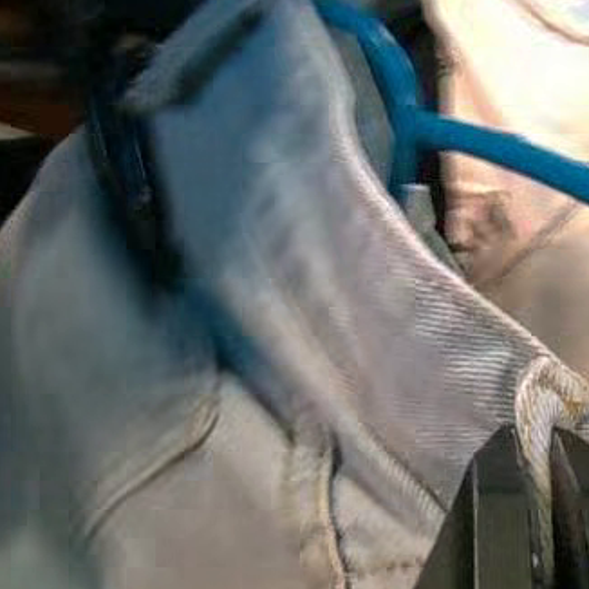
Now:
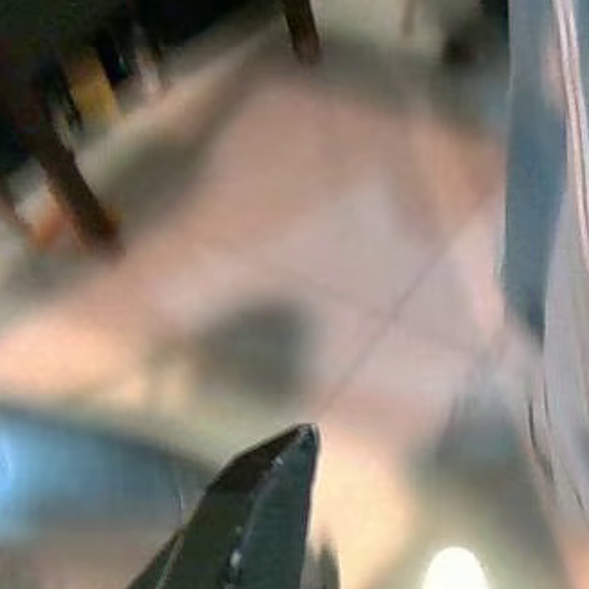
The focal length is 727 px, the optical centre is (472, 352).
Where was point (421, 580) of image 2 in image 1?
out of view
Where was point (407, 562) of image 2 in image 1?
out of view
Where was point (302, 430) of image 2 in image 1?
on the gripper
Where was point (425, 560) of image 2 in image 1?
out of view
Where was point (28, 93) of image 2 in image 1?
out of view
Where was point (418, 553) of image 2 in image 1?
out of view
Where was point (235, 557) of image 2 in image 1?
on the gripper
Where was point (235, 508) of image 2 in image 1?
on the gripper
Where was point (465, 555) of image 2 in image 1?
out of view
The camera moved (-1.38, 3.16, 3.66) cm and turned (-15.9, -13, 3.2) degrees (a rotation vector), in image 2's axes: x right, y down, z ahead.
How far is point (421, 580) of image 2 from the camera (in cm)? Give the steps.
In image 1: out of view, so can't triangulate
Depth by eye ≈ 84.0 cm
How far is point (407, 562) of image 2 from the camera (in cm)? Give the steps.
In image 1: out of view, so can't triangulate
Depth by eye ≈ 85.2 cm
